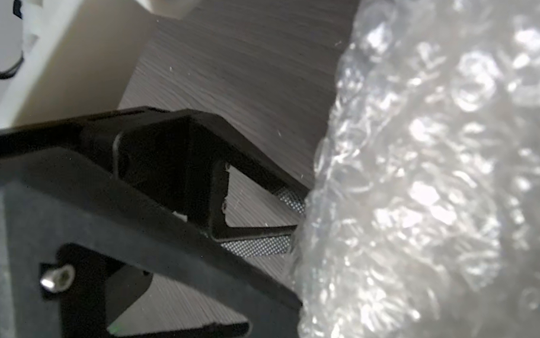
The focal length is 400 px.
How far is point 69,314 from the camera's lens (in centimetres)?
10.8

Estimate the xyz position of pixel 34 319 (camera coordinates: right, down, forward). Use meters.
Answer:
(-0.058, 0.035, 0.105)

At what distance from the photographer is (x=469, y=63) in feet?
0.196

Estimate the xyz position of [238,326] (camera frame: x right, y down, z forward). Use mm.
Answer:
(-8, 40, 109)

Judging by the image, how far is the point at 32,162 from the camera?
0.104 metres

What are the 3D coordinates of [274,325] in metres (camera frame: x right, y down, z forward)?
(0.002, 0.038, 0.103)

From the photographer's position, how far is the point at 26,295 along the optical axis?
0.338 ft

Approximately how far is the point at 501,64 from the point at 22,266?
0.110 m

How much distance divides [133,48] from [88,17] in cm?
2.3

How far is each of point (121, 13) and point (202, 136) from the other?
0.060 m

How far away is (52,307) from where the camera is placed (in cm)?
10.4

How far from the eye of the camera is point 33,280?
0.336ft

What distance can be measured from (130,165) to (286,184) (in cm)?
6.2

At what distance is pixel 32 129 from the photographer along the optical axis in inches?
5.07

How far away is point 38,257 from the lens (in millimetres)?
101

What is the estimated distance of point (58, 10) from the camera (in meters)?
0.122
